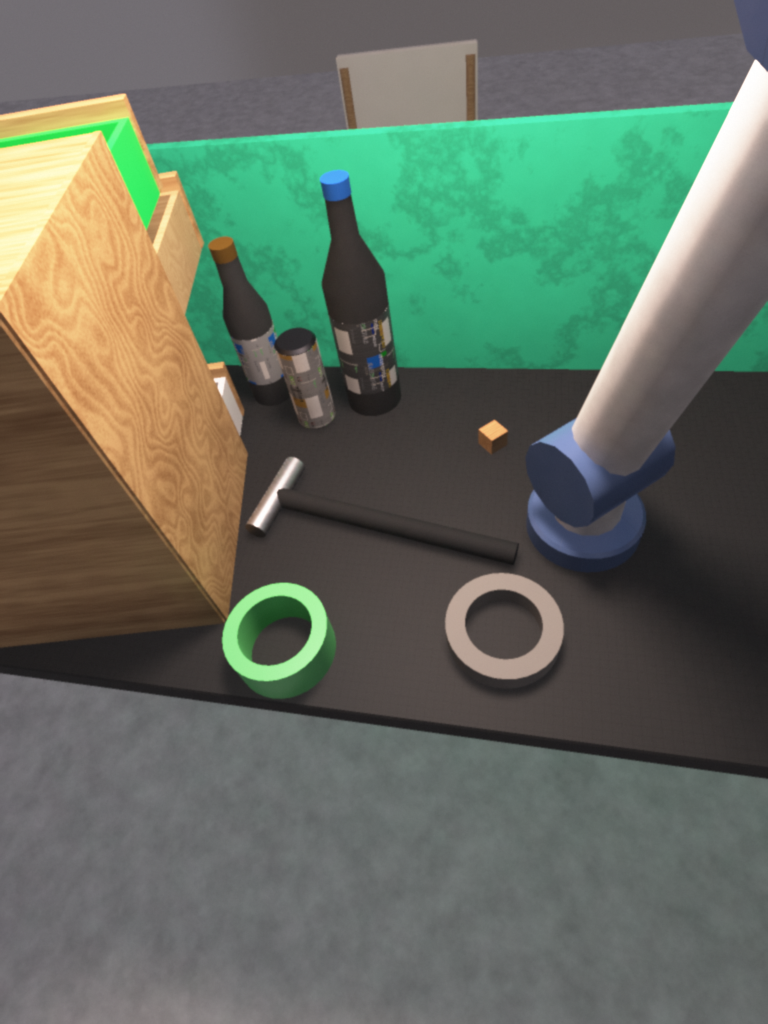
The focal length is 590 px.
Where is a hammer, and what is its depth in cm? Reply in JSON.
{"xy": [369, 519], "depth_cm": 68.8}
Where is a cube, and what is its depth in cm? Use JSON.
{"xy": [493, 437], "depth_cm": 73.7}
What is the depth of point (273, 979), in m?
1.15
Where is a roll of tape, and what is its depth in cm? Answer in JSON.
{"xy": [263, 615], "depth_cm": 63.1}
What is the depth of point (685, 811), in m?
1.23
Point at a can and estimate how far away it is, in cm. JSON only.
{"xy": [305, 377], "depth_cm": 74.6}
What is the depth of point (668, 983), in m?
1.07
